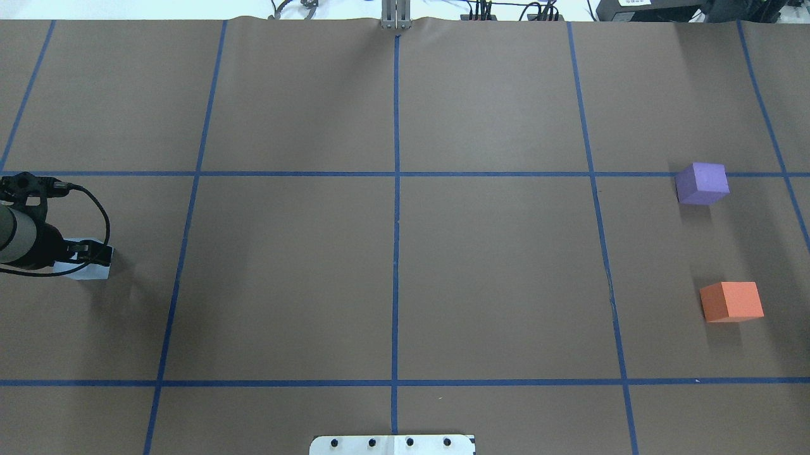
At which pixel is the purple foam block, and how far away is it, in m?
(696, 184), 0.838 m
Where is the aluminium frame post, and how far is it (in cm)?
(395, 14), 98.7 cm
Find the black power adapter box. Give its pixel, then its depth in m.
(608, 11), 1.142 m
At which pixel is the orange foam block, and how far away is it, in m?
(721, 302), 0.764 m
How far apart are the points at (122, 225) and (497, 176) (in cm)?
74.0
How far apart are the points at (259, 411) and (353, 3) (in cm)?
103.3
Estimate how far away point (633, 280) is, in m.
0.826
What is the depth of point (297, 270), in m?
0.828
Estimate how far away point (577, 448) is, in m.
0.726
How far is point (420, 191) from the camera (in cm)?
88.9
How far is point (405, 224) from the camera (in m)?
0.865
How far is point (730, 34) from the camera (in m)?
1.033
